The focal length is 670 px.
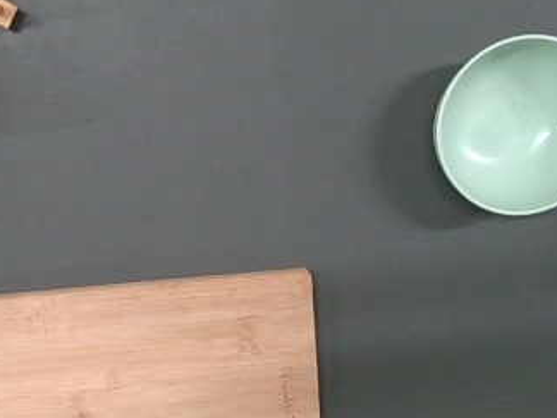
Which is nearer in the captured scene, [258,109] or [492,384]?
[258,109]

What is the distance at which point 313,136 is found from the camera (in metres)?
0.575

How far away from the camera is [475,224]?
0.601 m

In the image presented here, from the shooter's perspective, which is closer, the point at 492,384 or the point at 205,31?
the point at 205,31

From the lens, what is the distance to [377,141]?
582mm

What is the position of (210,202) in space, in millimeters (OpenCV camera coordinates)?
(-59, -5, 572)

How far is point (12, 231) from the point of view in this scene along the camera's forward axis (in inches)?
21.81

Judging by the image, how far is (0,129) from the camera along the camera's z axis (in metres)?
0.543

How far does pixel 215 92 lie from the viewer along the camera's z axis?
0.561m

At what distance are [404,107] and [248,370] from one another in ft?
0.853

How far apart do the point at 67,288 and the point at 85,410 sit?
0.112 meters

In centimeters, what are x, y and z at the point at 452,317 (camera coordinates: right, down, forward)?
(15.2, 9.7, 60.9)

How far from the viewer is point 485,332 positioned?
0.615 m

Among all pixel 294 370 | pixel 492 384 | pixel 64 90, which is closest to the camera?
pixel 64 90

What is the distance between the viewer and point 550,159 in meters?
0.577

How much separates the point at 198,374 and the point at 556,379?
1.063 feet

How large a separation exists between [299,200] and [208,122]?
0.333 ft

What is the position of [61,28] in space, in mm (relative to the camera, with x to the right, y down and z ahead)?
(-179, -148, 540)

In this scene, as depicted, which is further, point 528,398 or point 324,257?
point 528,398

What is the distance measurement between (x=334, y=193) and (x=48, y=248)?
25.1cm

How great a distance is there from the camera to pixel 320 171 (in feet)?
1.901

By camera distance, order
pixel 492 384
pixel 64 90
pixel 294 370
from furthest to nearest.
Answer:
1. pixel 492 384
2. pixel 294 370
3. pixel 64 90

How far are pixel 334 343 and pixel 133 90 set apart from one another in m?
0.281
